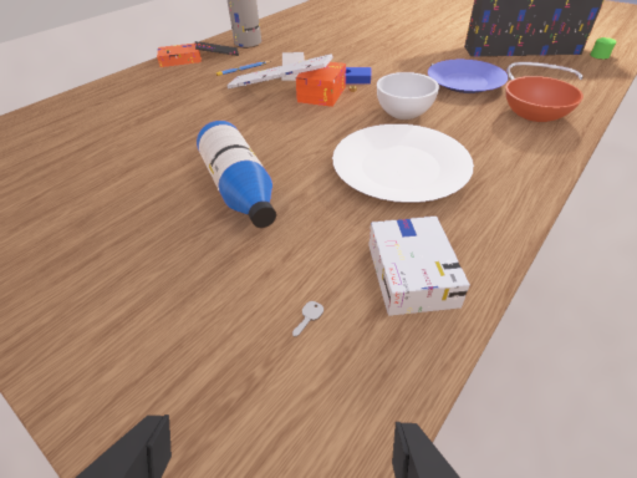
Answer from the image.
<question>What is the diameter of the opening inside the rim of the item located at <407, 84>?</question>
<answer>93 millimetres.</answer>
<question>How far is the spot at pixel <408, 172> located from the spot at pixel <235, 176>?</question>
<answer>244 millimetres.</answer>
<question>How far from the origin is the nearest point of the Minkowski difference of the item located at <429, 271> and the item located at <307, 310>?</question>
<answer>63 millimetres.</answer>
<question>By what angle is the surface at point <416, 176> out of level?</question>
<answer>0 degrees.</answer>
